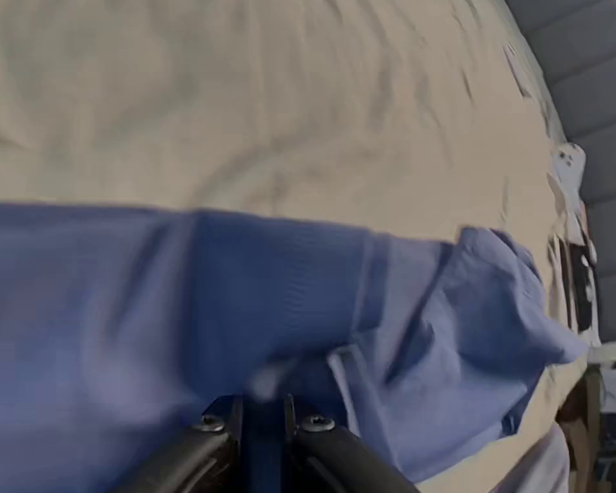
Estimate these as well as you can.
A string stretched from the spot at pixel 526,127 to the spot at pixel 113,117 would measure 59.6 cm.
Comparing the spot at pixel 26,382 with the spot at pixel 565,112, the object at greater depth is the spot at pixel 565,112.
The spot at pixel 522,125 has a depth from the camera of 49.7 cm.
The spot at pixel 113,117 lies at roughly 12.0 cm from the camera.
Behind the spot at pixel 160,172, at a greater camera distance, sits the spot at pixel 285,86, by 5.3 cm.
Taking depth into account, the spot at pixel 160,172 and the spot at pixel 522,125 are 55.9 cm apart.
